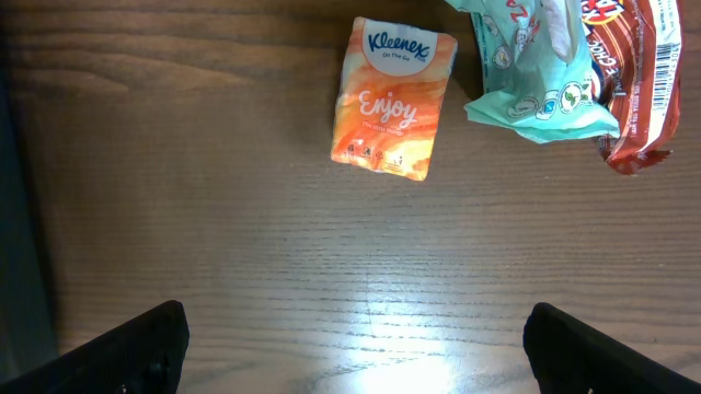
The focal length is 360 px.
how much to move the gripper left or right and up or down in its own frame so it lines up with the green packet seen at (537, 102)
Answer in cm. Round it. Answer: right 8 / up 4
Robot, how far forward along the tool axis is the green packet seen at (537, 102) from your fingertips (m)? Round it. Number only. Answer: 0.09
